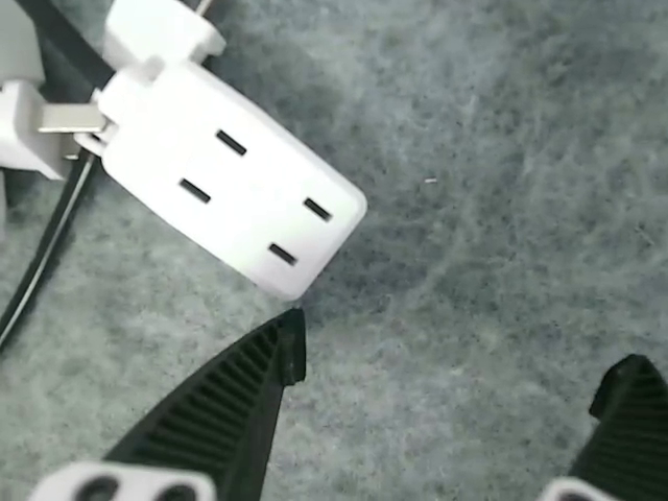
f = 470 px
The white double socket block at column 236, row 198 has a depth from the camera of 98 millimeters.
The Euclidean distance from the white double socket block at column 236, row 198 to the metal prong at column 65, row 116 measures 44 millimeters.
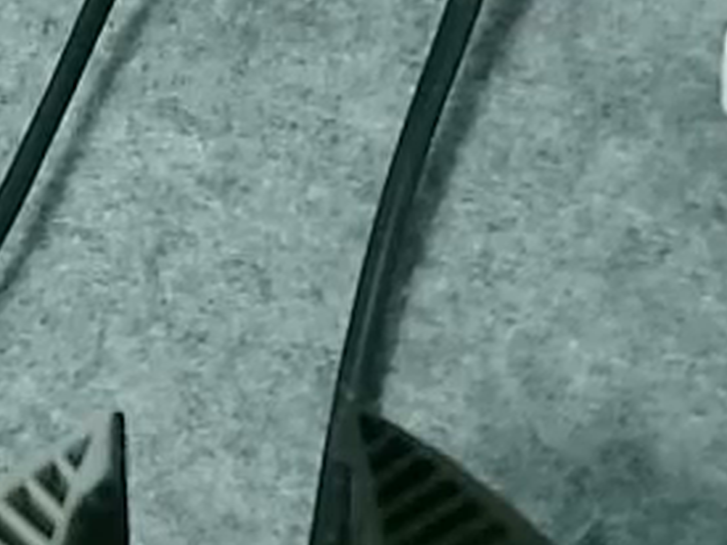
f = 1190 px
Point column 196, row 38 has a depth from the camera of 200 millimeters.
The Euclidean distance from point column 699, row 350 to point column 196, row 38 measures 96 millimeters.
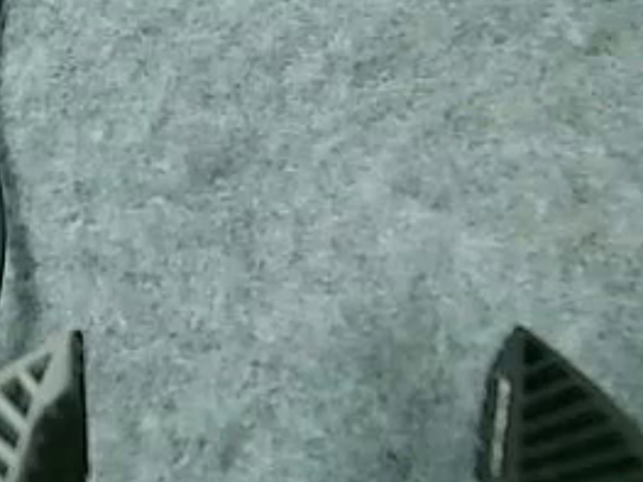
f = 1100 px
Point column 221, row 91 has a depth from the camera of 219 millimeters.
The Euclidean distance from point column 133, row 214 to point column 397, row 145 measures 52 millimeters.
